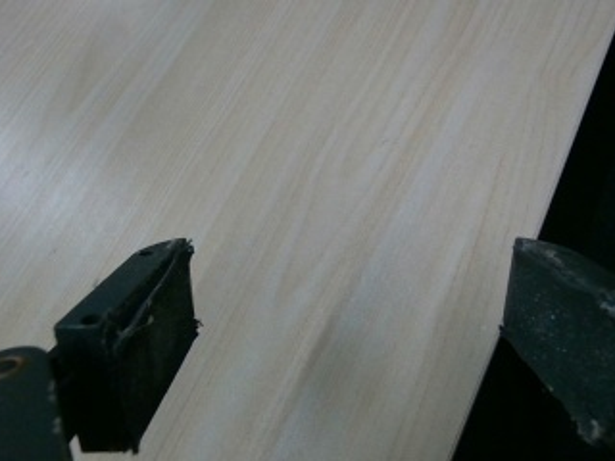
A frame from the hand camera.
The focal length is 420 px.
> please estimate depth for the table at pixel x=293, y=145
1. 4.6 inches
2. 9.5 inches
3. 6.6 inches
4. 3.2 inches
3
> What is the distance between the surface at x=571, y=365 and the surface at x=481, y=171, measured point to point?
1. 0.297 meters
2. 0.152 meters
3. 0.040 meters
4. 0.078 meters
4
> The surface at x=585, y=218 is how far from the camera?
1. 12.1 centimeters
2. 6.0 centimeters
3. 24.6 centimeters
1
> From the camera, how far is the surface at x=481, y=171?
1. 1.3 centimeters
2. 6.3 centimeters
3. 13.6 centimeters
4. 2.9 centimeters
3
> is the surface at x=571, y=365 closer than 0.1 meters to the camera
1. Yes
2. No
1
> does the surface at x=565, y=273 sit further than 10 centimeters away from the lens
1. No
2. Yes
1
